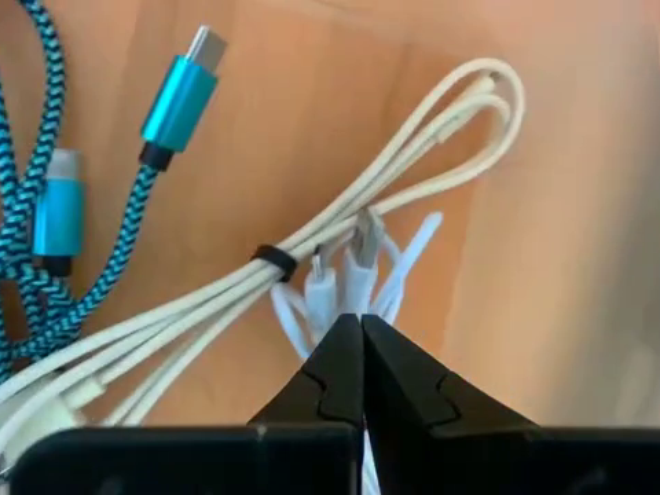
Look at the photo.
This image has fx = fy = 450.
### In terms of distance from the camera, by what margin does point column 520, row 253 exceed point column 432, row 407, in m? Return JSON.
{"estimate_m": 0.100}

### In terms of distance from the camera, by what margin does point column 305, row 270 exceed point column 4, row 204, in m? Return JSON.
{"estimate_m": 0.037}

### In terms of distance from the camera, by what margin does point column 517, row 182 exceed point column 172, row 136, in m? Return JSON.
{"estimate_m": 0.059}

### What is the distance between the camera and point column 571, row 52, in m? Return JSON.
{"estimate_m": 0.155}

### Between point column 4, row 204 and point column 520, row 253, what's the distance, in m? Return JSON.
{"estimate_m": 0.156}

